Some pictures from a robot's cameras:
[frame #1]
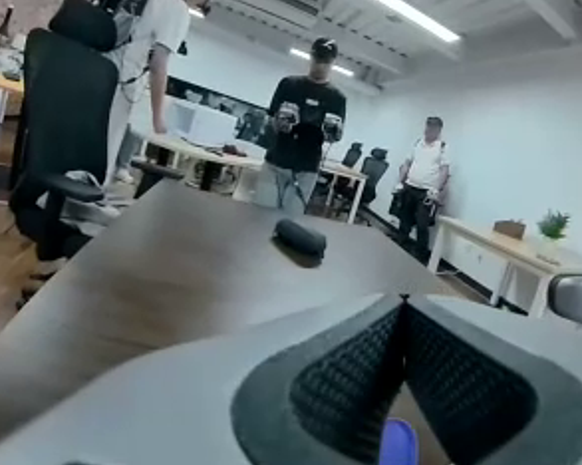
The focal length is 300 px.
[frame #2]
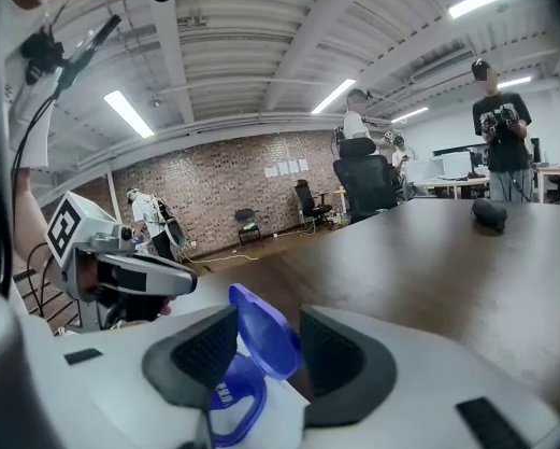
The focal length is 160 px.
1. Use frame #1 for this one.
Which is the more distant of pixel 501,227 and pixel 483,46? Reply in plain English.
Between pixel 501,227 and pixel 483,46, the more distant from the lens is pixel 483,46.
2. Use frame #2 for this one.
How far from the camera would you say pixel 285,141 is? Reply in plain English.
The distance between the lens and pixel 285,141 is 3.75 m.
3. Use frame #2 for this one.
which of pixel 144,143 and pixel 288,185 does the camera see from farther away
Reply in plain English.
Seen from the camera, of pixel 144,143 and pixel 288,185 the further one is pixel 288,185.
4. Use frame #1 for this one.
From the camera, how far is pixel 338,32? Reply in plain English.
Pixel 338,32 lies at roughly 4.07 m from the camera.
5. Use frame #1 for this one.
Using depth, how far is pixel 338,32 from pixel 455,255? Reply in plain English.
The segment joining pixel 338,32 and pixel 455,255 has a length of 3.81 m.
